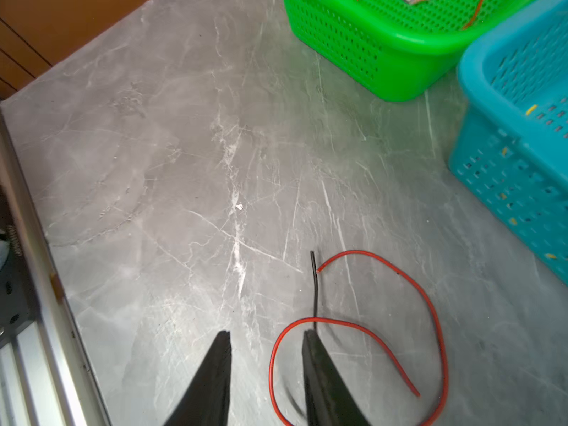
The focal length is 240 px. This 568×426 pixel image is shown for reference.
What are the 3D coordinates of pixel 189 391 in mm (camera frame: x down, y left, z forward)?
(45, 26, 64)

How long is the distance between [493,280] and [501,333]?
0.038 metres

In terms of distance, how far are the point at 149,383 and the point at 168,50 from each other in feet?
1.331

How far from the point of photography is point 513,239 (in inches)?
8.74

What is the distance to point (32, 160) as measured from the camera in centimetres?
31.1

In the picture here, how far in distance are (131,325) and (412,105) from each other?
36.9 cm

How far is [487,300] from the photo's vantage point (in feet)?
0.685

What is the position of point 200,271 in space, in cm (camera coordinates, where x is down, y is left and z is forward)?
(5.5, 8.5, 23.9)

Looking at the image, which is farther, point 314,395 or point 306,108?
point 306,108

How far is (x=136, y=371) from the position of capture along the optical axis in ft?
0.708

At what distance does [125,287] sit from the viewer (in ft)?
0.793

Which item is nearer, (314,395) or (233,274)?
(314,395)

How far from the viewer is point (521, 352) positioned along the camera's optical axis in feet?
0.642

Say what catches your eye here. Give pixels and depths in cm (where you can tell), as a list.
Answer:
- table (195, 165): 28.1 cm
- loose red cable (354, 252)

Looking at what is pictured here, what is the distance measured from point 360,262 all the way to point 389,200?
67mm

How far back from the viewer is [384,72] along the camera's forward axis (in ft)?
0.792

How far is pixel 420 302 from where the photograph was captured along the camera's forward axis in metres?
0.212

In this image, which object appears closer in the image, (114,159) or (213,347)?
(213,347)
